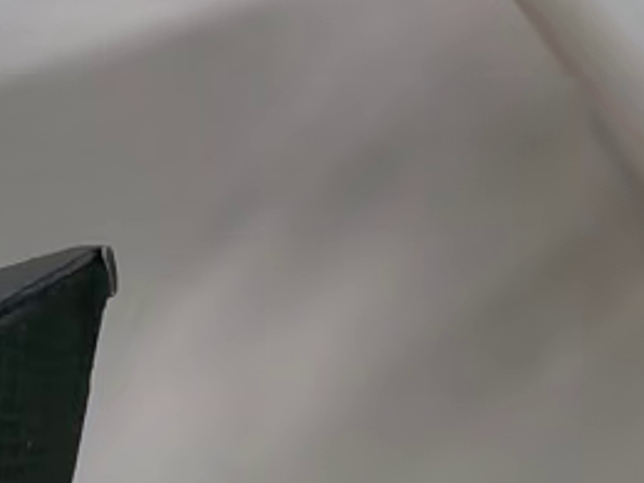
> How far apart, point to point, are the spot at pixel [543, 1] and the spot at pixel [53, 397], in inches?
2.9 inches.
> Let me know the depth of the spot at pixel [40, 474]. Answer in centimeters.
8.5 centimeters.
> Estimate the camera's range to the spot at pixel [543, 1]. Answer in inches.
4.6 inches.
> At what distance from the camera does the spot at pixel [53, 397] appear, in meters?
0.088 meters.
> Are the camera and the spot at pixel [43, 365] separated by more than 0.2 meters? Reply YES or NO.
NO.
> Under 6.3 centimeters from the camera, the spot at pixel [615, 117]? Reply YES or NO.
NO.
